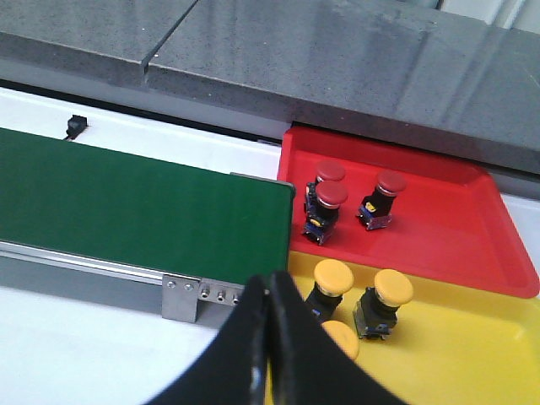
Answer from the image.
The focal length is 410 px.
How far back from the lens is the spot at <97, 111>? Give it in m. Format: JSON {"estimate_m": 0.646}
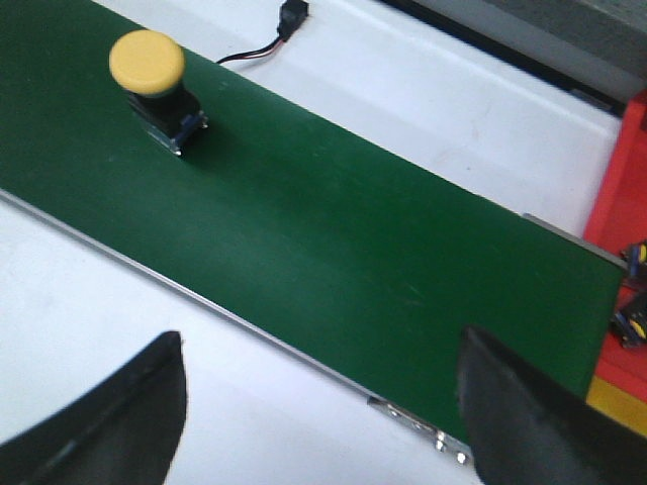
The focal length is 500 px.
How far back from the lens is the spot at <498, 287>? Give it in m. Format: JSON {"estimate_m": 0.321}
